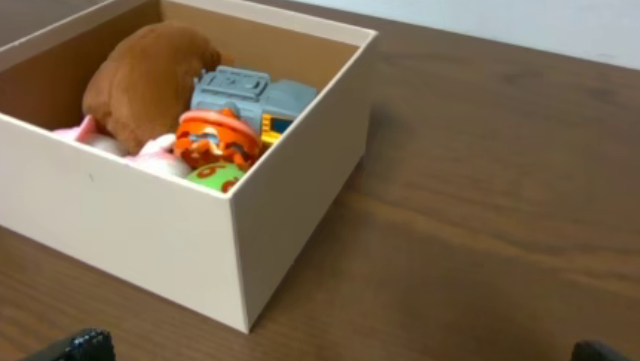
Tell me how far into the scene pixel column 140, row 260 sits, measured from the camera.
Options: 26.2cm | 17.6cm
26.2cm
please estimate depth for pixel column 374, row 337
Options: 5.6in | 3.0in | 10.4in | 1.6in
10.4in
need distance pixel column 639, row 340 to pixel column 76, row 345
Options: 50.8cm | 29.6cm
29.6cm
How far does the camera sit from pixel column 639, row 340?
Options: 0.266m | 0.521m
0.266m
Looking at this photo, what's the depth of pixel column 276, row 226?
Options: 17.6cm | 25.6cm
25.6cm
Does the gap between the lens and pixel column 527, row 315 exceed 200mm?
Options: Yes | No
Yes
